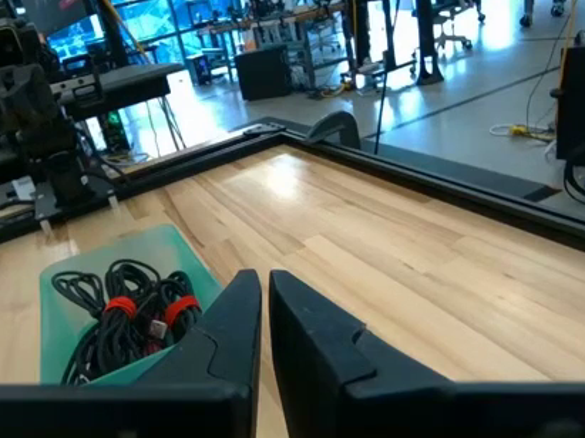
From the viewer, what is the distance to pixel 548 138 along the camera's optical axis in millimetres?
2672

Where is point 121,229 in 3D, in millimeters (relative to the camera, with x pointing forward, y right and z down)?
(590, -229, 15)

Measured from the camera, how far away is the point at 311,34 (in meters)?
4.742

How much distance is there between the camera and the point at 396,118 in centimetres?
351.4

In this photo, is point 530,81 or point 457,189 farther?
point 530,81

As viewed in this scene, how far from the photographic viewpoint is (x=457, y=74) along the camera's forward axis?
433.8cm

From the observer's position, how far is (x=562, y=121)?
2.195 m

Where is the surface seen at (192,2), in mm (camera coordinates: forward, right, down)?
(4695, -1055, -2306)

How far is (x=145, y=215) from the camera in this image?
62.2 cm

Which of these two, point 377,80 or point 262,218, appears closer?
point 262,218

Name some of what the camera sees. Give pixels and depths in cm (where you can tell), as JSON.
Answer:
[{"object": "cables", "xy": [128, 317]}, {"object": "tray", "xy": [63, 333], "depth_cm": 32.4}]

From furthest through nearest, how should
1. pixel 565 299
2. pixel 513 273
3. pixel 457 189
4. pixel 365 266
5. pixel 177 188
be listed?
pixel 177 188, pixel 457 189, pixel 365 266, pixel 513 273, pixel 565 299

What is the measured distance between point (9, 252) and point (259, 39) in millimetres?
4557

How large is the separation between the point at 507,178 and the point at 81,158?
2.149 m

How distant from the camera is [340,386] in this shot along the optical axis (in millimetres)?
66

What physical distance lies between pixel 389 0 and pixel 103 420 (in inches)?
177.08

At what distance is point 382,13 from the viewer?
13.731 ft

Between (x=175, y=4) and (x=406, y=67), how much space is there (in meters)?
2.441
